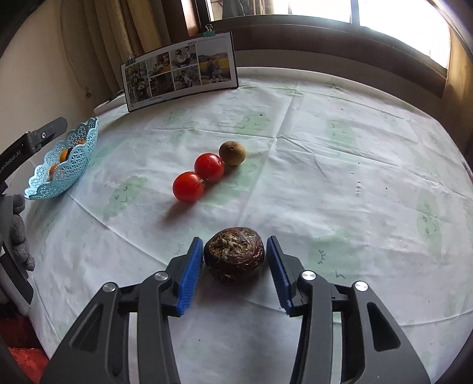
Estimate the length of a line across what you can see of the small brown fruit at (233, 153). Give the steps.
Actual size ≈ 2.6 cm
Opposite edges: (224, 142), (240, 163)
Apparent size = √((240 − 224)² + (163 − 142)²) = 26 px
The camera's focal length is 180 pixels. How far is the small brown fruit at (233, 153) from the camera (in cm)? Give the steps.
Depth = focal length × actual size / apparent size = 180 × 2.6 / 26 = 18.0 cm
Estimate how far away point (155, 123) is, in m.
0.291
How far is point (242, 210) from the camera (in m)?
0.150
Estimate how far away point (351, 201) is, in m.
0.137
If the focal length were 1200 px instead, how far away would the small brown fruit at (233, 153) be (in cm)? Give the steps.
Depth = focal length × actual size / apparent size = 1200 × 2.6 / 26 = 120.0 cm
